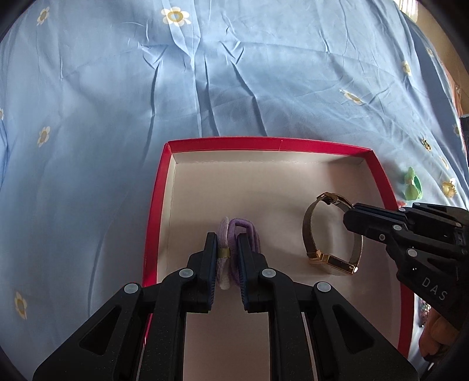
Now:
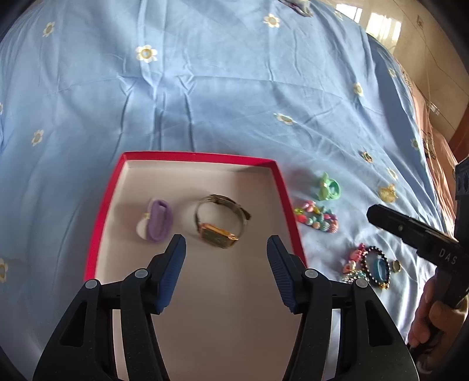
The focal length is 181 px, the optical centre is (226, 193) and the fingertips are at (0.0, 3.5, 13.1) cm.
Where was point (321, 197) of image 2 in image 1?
[409, 196]
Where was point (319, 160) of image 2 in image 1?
[399, 150]
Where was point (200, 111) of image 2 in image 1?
[257, 83]
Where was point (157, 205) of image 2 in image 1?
[236, 228]
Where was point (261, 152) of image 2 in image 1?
[349, 139]
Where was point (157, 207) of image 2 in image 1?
[237, 232]
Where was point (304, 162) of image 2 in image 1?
[389, 153]
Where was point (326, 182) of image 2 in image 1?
[412, 178]
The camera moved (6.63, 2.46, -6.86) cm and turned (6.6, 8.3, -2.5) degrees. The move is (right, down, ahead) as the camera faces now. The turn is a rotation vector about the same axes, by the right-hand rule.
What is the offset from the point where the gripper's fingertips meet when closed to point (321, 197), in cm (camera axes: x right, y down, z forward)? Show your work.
In image 1: (409, 196)
Lens distortion: too large to triangulate
Depth by eye ~ 23.3 cm
Right of the camera ~ 13.6 cm
Down from the camera ~ 0.6 cm
From the fingertips = (right, down, depth) - fingertips = (13.6, 0.6, 23.3) - (0.0, 3.5, 13.1) = (13.6, -2.9, 10.2) cm
Would the fingertips close on that exact spot? no
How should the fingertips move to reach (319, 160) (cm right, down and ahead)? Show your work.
In image 1: (399, 150)
Lens distortion: too large to triangulate
Depth by eye ~ 26.9 cm
Right of the camera ~ 15.4 cm
Down from the camera ~ -5.4 cm
From the fingertips = (right, down, depth) - fingertips = (15.4, -5.4, 26.9) - (0.0, 3.5, 13.1) = (15.4, -8.9, 13.8) cm
Would the fingertips close on that exact spot? no
